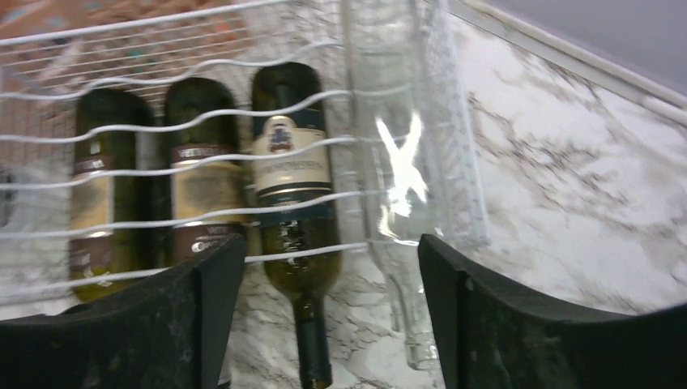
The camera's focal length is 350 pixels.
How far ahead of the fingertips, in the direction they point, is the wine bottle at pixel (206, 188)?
~4.9 inches.

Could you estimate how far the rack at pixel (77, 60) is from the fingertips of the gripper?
~11.8 inches.

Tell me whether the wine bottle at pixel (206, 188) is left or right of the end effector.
Left.

